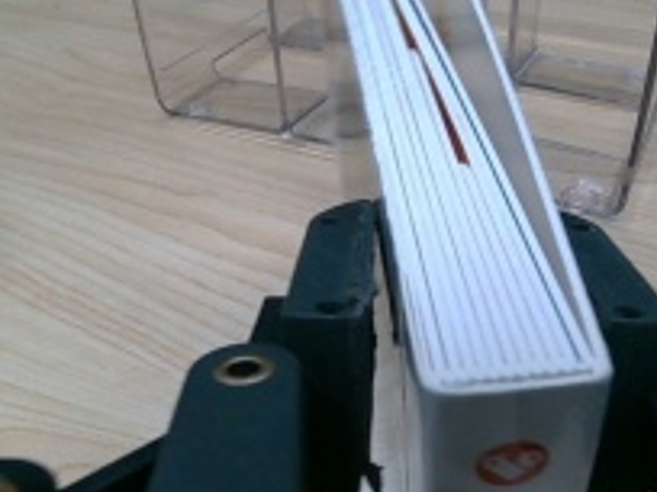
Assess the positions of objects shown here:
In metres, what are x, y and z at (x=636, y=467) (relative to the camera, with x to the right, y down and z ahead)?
(0.034, 0.025, 0.076)

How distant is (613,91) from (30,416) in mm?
310

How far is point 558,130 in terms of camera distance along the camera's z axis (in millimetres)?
333

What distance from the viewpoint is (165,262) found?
0.923ft

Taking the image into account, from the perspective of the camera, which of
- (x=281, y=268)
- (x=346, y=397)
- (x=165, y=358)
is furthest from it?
(x=281, y=268)

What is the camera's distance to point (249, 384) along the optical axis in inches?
2.76

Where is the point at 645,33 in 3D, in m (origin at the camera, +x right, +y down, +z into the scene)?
(0.196, -0.131, 0.414)

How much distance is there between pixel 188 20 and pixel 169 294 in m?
0.173

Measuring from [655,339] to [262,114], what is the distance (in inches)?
12.29

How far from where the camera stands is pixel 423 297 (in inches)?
2.99

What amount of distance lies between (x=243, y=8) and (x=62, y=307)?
0.223 m

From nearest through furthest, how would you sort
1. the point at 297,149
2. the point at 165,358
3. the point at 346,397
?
1. the point at 346,397
2. the point at 165,358
3. the point at 297,149

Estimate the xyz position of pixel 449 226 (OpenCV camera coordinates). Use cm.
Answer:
(1.5, -0.2, 8.6)

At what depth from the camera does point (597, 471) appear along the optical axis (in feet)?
0.251

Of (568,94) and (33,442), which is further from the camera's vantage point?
(568,94)

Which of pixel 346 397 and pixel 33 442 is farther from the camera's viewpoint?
pixel 33 442

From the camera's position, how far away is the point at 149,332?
9.87 inches

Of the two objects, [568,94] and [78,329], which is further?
[568,94]

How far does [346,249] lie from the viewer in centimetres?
9.2

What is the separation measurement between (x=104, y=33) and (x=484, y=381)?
1.546ft

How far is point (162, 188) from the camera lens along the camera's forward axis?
12.74 inches

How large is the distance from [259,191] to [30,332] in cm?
10.9

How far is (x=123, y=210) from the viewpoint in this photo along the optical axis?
0.312 m
